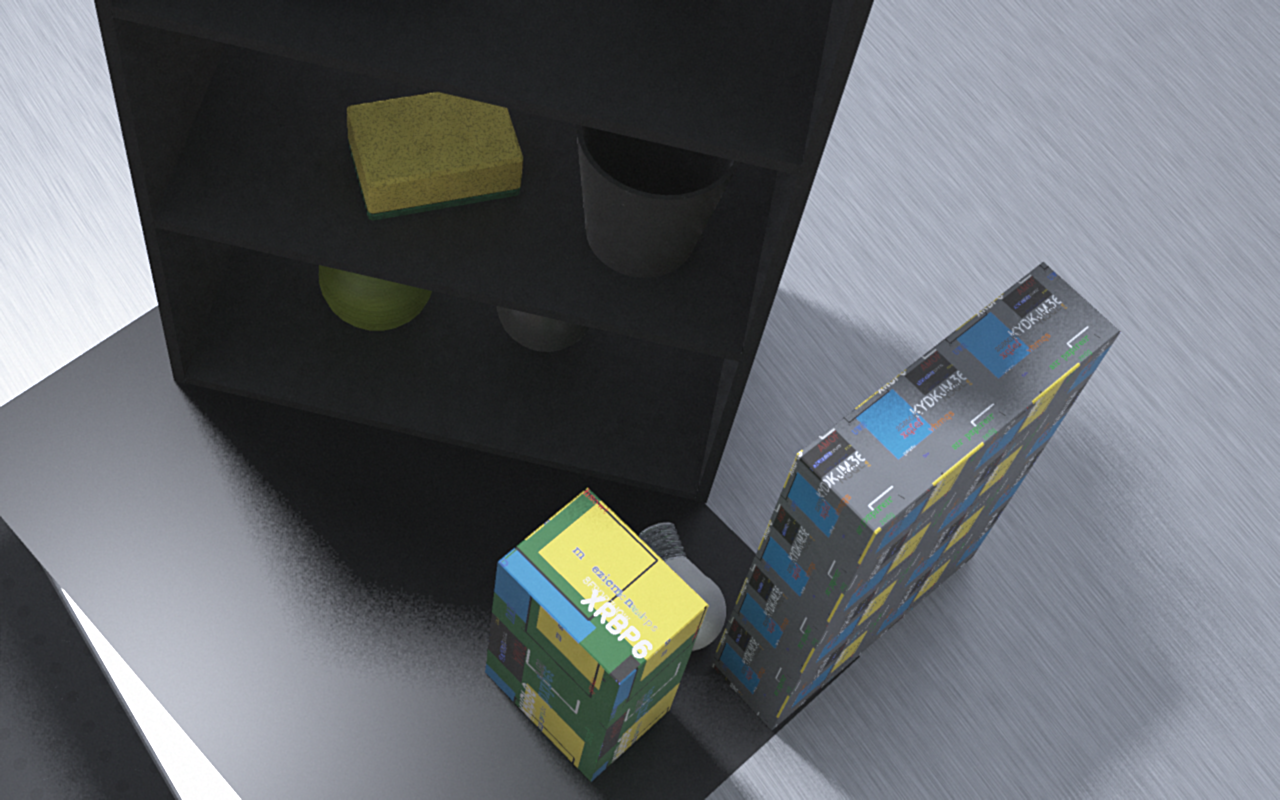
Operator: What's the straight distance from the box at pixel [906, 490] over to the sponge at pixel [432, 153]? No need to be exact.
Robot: 13 in
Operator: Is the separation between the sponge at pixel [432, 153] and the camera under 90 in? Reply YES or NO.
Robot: YES
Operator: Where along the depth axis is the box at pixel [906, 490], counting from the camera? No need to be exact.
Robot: 35 in
